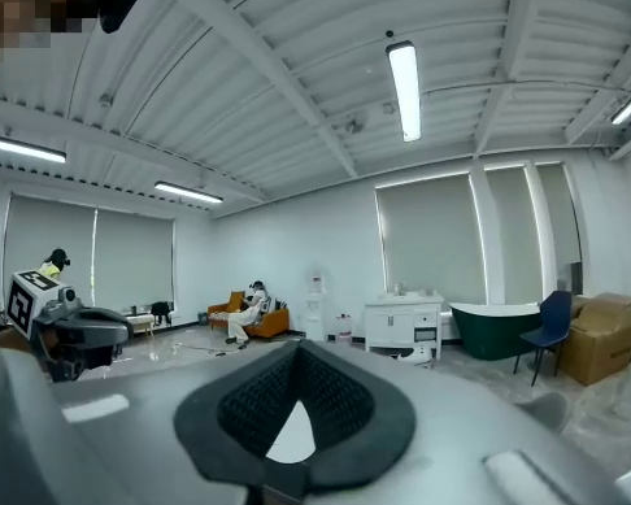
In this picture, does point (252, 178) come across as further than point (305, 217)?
No

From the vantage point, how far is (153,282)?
367.4 cm

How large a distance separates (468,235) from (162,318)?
6189 millimetres

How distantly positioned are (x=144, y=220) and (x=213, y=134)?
3204 millimetres

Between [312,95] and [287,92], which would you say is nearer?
[287,92]

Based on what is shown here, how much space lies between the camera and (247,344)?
10.784 feet

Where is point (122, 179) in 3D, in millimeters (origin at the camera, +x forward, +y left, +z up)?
(2454, 3464, 1301)

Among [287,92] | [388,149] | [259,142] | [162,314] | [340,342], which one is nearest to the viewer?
[287,92]

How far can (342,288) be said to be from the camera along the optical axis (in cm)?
349.7

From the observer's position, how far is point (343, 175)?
3.284 meters

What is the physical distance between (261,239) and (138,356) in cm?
329.0

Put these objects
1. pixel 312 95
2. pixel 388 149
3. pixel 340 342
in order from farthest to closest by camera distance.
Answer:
pixel 340 342, pixel 388 149, pixel 312 95

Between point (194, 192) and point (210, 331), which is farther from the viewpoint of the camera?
point (210, 331)

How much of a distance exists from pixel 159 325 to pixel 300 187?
4311mm

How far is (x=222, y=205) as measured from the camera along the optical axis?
183.74 inches

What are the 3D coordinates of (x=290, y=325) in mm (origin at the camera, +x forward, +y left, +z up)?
(3909, 508, -1509)

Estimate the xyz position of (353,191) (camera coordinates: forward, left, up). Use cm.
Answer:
(350.9, -71.7, 112.1)

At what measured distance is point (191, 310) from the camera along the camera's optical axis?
431.6 cm

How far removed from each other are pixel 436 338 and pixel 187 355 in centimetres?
373.9

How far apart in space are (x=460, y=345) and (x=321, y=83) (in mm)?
3815

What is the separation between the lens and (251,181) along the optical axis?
11.320 ft

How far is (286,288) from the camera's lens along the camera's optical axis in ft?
13.023

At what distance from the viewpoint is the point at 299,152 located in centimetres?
269.0
